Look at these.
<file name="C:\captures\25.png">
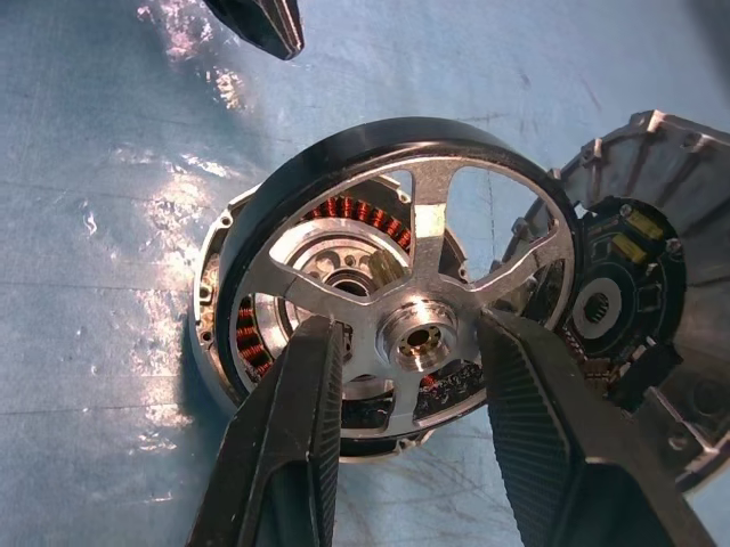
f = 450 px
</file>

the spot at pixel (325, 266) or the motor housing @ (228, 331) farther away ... the spot at pixel (325, 266)
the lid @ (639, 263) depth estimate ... 11 centimeters
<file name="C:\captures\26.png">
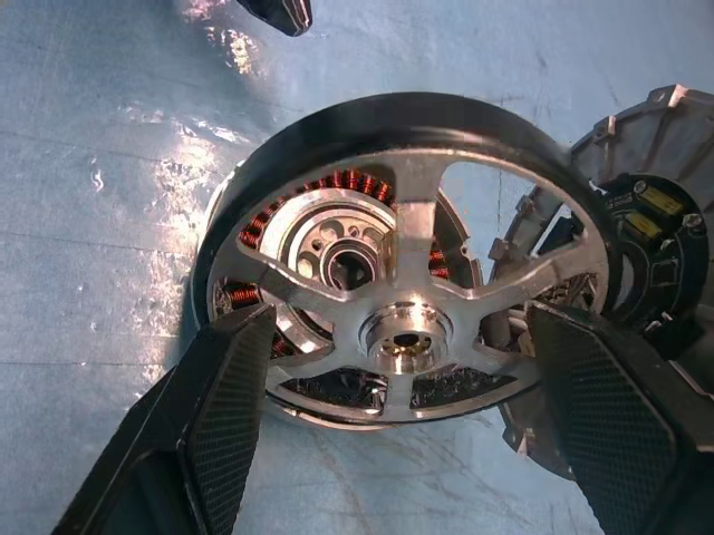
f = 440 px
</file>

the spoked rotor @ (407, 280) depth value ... 9 centimeters
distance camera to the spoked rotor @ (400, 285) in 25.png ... 9 centimeters
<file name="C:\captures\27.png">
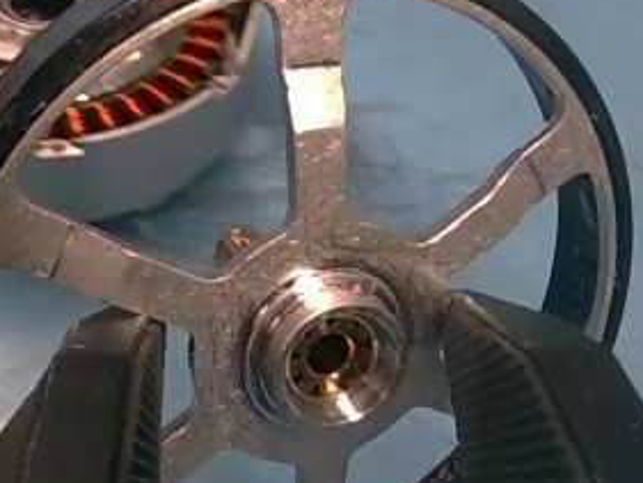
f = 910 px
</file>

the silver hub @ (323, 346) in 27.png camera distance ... 10 centimeters
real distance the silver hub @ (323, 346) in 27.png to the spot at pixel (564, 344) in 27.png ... 3 centimeters
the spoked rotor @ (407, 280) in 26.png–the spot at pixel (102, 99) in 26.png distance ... 13 centimeters
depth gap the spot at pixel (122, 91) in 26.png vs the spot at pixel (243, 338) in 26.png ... 8 centimeters
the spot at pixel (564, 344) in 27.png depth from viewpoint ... 8 centimeters
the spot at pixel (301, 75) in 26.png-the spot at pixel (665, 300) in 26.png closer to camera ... the spot at pixel (665, 300) in 26.png
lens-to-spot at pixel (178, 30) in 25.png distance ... 19 centimeters
